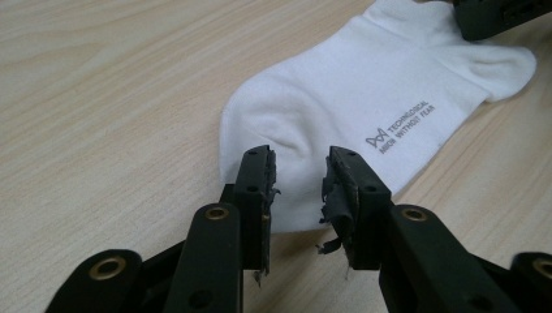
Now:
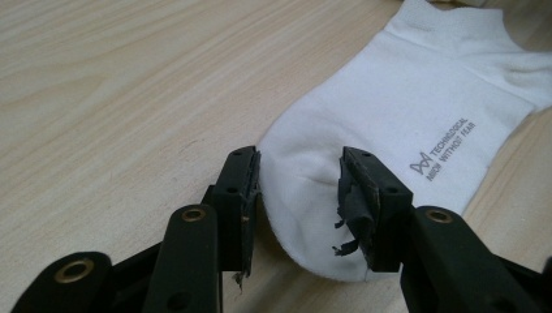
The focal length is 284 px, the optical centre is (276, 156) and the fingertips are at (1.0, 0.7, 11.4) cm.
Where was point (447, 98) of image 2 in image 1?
[411, 82]
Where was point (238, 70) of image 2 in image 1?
[231, 44]
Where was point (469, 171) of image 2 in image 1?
[421, 147]
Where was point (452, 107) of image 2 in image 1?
[415, 90]
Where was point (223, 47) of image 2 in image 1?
[218, 24]
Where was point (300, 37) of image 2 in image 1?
[291, 18]
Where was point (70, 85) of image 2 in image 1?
[72, 50]
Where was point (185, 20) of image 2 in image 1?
out of view
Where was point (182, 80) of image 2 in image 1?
[178, 51]
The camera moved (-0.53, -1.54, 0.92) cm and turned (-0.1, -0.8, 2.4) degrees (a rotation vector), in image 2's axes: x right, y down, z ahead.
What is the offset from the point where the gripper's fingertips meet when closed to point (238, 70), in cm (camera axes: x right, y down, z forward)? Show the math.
In image 1: (231, 44)
Lens distortion: small
With the camera's turn undone = (231, 44) rotated by (0.1, 0.8, -2.4) degrees = (230, 46)
Parallax in y = 46 - 70 = -24 px
Pixels from centre = 46 - 156 = -110 px
Depth = (focal length × move down - pixels from centre × move ahead) / parallax = (284 × (-1.54) - (-110) × 0.92) / (-24) = (-437.36 - (-101.2)) / (-24) = -336.16 / (-24) = 14.0 cm
Right of the camera = (x - centre x) × depth / focal length = (238 - 276) × 14.0 / 284 = -1.9 cm
Down from the camera = (y - centre y) × depth / focal length = (70 - 156) × 14.0 / 284 = -4.2 cm
From the fingertips = (right, down, depth) - fingertips = (-1.9, -4.2, 14.0) - (1.0, 0.7, 11.4) = (-2.9, -4.9, 2.6) cm
If I closed now, would that point be between the fingertips? no
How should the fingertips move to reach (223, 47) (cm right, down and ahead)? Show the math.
In image 1: (218, 24)
Lens distortion: small
With the camera's turn undone = (218, 24) rotated by (0.1, 0.8, -2.4) degrees = (217, 26)
Parallax in y = 26 - 47 = -21 px
Pixels from centre = 26 - 156 = -130 px
Depth = (focal length × move down - pixels from centre × move ahead) / parallax = (284 × (-1.54) - (-130) × 0.92) / (-21) = (-437.36 - (-119.6)) / (-21) = -317.76 / (-21) = 15.1 cm
Right of the camera = (x - centre x) × depth / focal length = (223 - 276) × 15.1 / 284 = -2.8 cm
Down from the camera = (y - centre y) × depth / focal length = (47 - 156) × 15.1 / 284 = -5.8 cm
From the fingertips = (right, down, depth) - fingertips = (-2.8, -5.8, 15.1) - (1.0, 0.7, 11.4) = (-3.8, -6.5, 3.7) cm
If I closed now, would that point be between the fingertips? no
